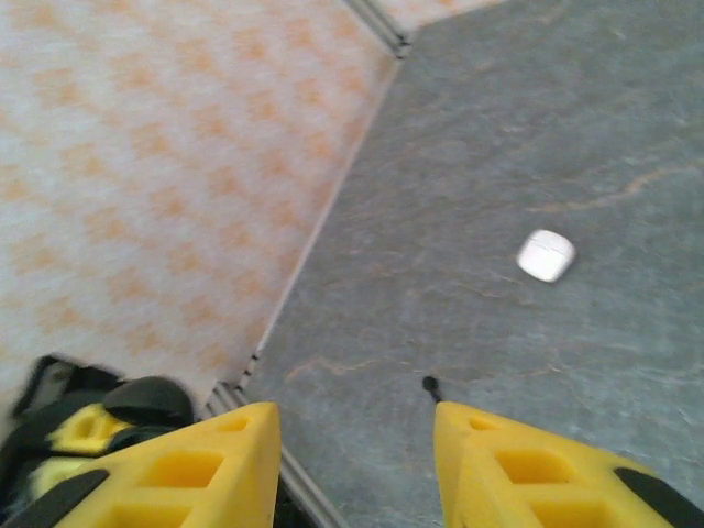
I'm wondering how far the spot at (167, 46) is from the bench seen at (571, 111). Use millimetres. The distance is about 555 millimetres.
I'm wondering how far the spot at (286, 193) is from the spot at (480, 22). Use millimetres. The distance is about 416 millimetres.
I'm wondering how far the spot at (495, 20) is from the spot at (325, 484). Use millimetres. The distance is about 668 millimetres.
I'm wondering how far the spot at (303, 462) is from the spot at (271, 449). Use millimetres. The distance is about 519 millimetres.
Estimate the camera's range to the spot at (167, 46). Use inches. Looks like 24.5 inches.
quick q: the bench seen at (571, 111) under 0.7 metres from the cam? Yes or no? Yes.
